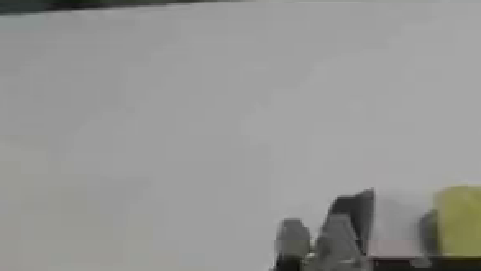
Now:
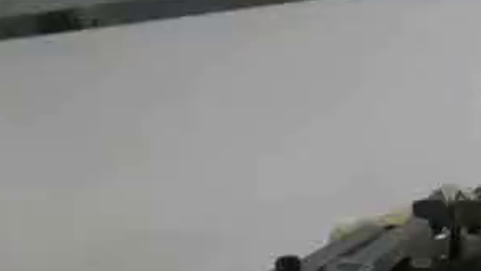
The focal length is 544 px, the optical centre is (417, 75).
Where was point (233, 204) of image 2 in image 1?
out of view
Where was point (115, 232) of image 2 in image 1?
out of view
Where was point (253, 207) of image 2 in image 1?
out of view
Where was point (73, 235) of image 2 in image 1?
out of view
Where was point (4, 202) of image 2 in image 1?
out of view
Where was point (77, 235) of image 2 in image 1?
out of view
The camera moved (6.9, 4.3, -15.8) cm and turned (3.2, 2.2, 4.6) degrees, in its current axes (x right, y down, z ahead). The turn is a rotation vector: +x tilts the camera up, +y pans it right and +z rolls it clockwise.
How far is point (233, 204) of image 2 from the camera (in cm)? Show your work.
In image 1: out of view, so can't triangulate
Depth ≈ 30.4 cm
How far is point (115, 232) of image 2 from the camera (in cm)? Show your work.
In image 1: out of view, so can't triangulate
Depth ≈ 29.0 cm
